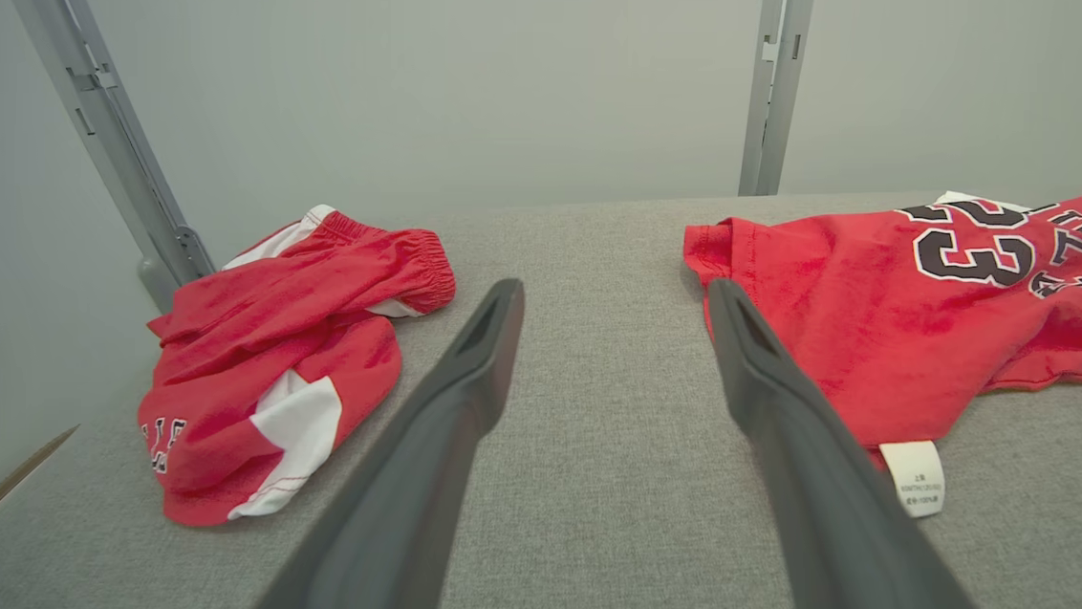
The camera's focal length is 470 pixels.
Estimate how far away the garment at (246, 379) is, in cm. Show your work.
Real span: about 17.7 cm
Opposite edges: (156, 476), (387, 231)
Span in the image = sqrt((387 - 156)^2 + (476 - 231)^2) = 337 px
Depth = focal length * real span / span in the image = 470 * 17.7 / 337 = 24.7 cm
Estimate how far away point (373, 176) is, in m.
0.772
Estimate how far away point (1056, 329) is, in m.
0.264
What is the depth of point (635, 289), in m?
0.340
